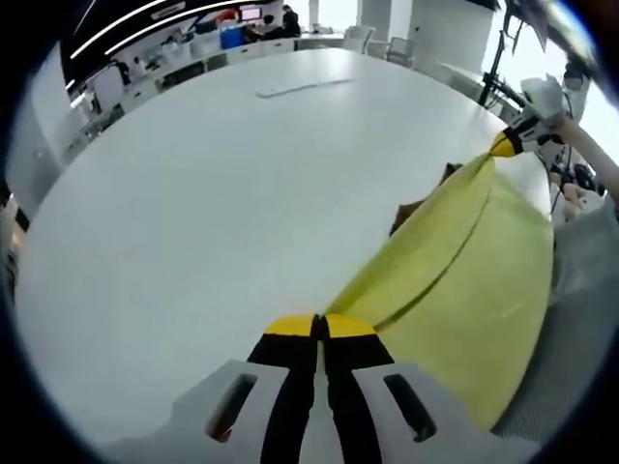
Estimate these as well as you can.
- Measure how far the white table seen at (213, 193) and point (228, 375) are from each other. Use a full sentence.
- The actual distance between the white table seen at (213, 193) and point (228, 375) is close to 18.6 cm.
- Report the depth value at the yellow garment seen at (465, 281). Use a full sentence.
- The depth at the yellow garment seen at (465, 281) is 13.4 cm.
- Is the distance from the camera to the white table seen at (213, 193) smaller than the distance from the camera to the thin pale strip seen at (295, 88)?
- yes
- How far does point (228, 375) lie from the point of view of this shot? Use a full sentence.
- The image puts point (228, 375) at a depth of 5.2 cm.
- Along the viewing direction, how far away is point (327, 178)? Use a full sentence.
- The distance between the lens and point (327, 178) is 20.9 cm.
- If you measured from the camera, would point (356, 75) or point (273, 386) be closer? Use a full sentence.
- Of point (356, 75) and point (273, 386), the camera is closer to point (273, 386).
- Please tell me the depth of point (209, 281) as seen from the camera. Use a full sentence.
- The distance between the lens and point (209, 281) is 14.4 cm.
